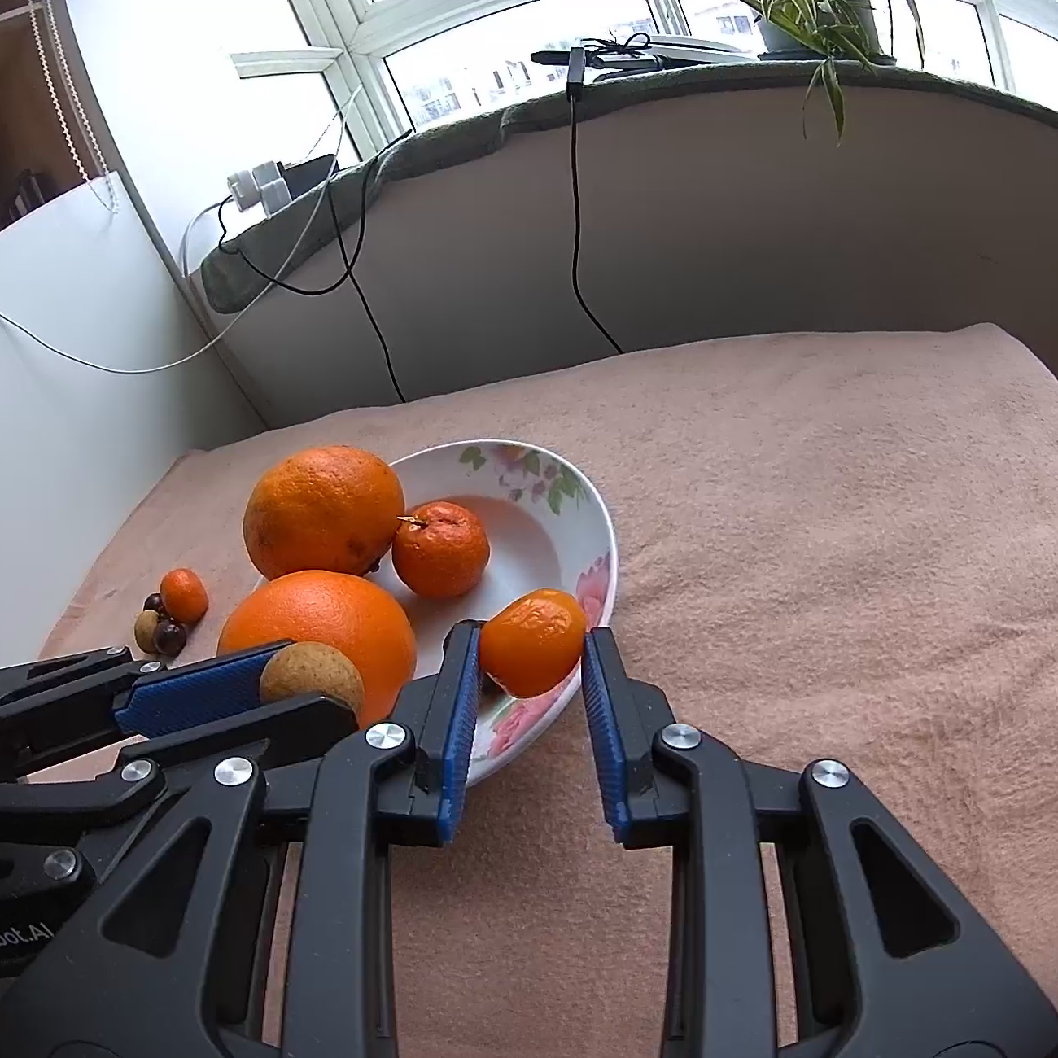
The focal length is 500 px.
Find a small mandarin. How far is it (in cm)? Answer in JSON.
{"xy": [533, 642], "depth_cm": 11.2}
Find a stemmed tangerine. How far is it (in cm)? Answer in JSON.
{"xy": [440, 549], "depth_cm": 19.5}
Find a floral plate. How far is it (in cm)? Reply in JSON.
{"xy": [599, 521], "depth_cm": 17.8}
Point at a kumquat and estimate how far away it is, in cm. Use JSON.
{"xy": [185, 593], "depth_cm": 26.4}
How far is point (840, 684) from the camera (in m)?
0.13
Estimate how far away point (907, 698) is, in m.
0.12
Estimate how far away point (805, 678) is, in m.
0.14
